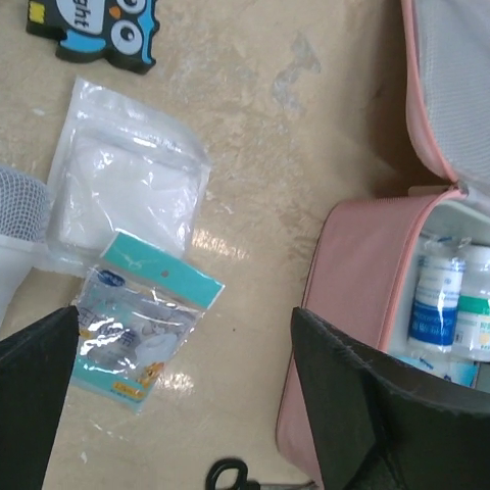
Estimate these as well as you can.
lateral correction for the kit @ <352, 296>:
right
lateral gap to the white gauze packet @ <128, 184>:
4 cm left
gripper advance to level with the teal packet @ <143, 327>:
4 cm
gripper advance to level with the white gauze packet @ <128, 184>:
10 cm
the teal packet @ <143, 327> lateral position vs fingertips:
3 cm left
